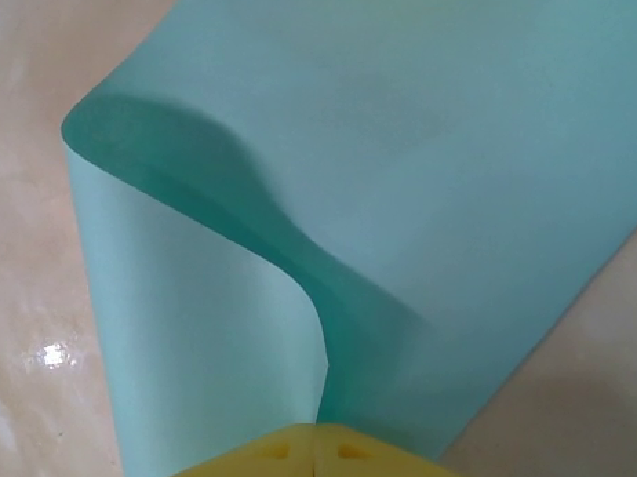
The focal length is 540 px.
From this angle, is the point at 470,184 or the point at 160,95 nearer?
the point at 470,184

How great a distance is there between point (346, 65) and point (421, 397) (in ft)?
0.20

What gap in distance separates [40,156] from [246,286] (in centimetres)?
6.4

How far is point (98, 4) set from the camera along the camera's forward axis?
0.406 feet

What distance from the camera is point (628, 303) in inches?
3.33

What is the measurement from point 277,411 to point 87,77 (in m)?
0.09

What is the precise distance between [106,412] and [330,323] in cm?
5.7

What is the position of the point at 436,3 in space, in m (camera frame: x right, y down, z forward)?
(0.021, -0.042, 0.097)

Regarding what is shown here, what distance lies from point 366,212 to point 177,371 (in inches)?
1.95

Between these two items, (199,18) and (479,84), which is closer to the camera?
(479,84)

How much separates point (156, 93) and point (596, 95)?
8.5 centimetres

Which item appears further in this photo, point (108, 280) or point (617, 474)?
point (108, 280)

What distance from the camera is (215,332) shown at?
107 mm

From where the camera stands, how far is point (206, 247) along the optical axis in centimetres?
10.8

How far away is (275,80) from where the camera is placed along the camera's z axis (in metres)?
0.11

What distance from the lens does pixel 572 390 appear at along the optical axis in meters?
0.09

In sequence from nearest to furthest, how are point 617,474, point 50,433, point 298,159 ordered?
point 617,474 < point 298,159 < point 50,433

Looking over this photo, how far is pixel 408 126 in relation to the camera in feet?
0.32

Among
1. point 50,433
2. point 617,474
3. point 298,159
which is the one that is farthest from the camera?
point 50,433

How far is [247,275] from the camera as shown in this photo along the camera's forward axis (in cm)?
10.5

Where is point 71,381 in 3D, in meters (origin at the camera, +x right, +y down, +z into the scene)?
(-0.057, 0.033, 0.123)

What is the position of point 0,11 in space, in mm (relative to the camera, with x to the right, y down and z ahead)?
(-80, -57, 135)

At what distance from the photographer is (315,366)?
0.326ft
